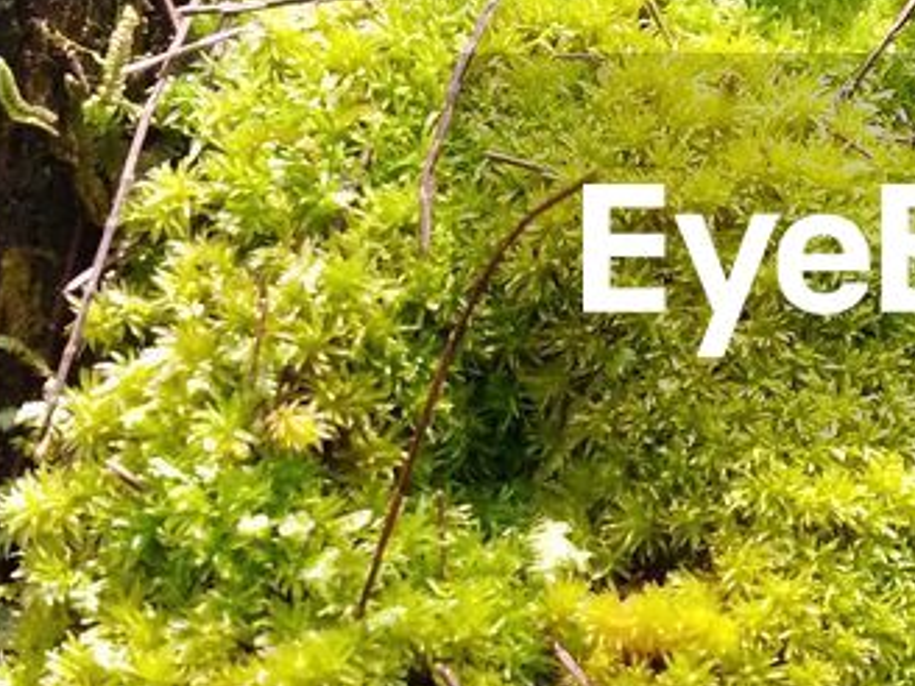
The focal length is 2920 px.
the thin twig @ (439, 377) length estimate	65mm.
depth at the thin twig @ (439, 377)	364mm.
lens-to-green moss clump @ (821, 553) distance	374mm.
